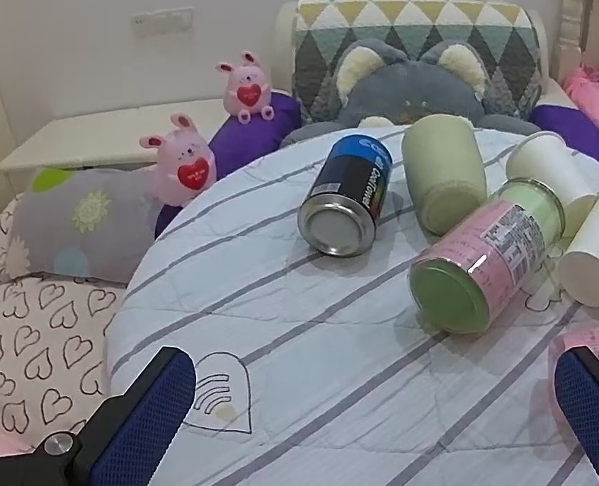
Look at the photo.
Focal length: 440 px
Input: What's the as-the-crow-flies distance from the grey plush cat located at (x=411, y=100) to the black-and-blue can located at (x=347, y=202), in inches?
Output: about 27.3 inches
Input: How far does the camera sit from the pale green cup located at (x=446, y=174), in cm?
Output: about 34.3 centimetres
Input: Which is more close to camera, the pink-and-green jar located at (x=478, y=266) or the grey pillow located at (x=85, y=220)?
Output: the pink-and-green jar
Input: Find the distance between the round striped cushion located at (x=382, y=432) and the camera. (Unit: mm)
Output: about 233 millimetres
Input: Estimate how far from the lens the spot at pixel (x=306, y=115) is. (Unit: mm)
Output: about 1098 millimetres
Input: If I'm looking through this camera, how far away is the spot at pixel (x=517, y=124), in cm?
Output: about 86.9 centimetres
